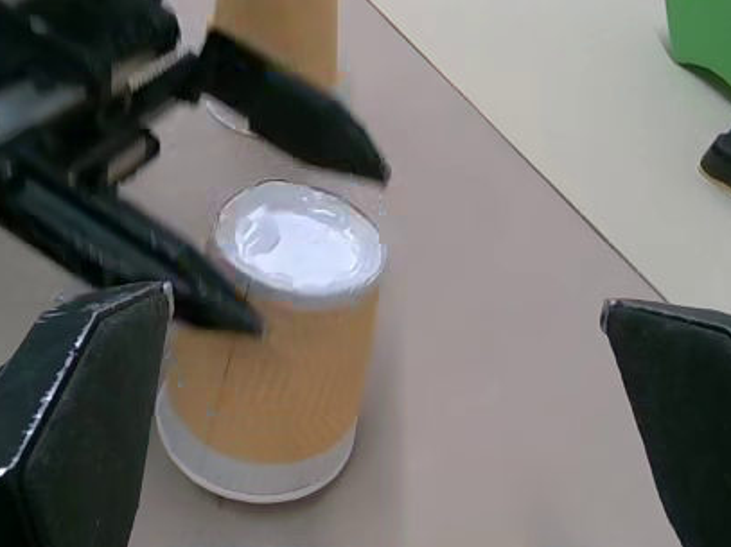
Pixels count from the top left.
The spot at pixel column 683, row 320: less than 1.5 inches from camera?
nope
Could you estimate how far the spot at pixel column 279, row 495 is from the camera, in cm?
22.6 centimeters
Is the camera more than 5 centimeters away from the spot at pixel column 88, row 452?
yep
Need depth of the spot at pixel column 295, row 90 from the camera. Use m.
0.234 meters
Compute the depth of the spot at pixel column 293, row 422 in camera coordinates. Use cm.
21.2 centimeters
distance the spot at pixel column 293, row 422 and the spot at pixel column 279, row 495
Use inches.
1.2 inches
